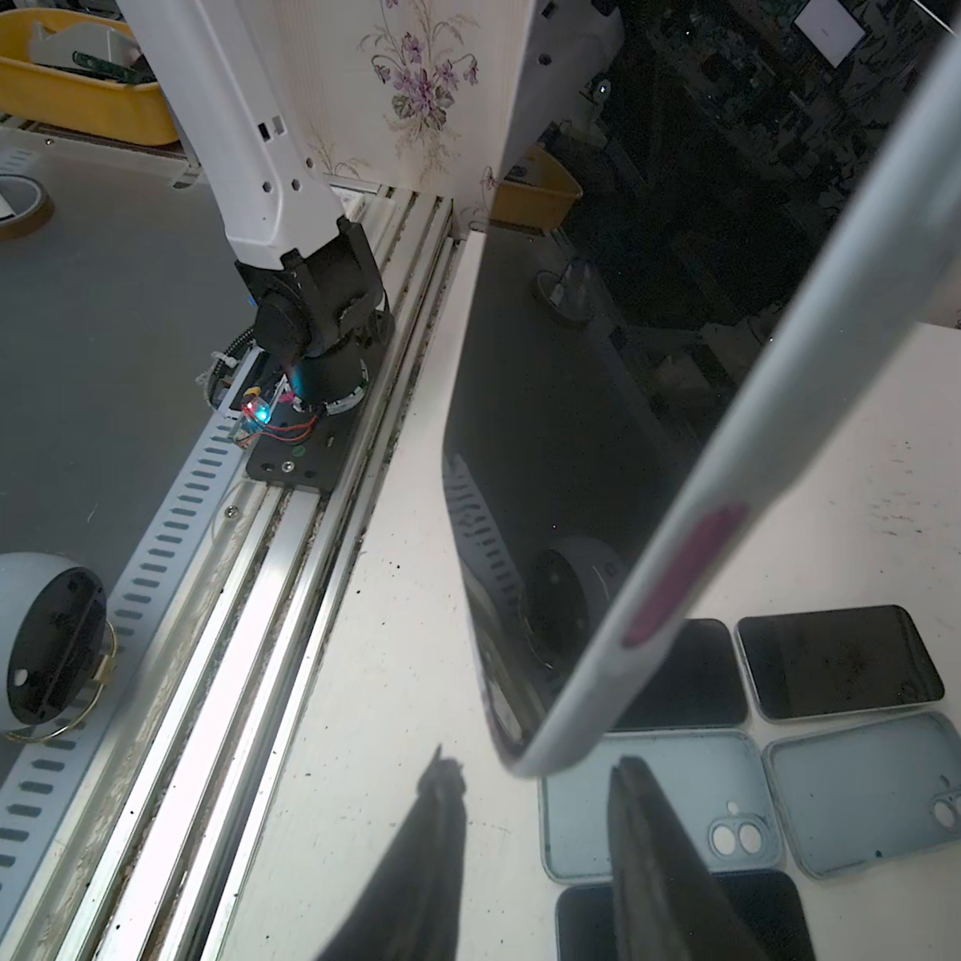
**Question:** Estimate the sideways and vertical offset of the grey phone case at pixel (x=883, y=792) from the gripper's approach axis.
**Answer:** 24.1 centimetres right, 25.9 centimetres down

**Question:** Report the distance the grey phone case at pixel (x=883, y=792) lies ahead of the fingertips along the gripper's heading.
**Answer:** 17.3 centimetres

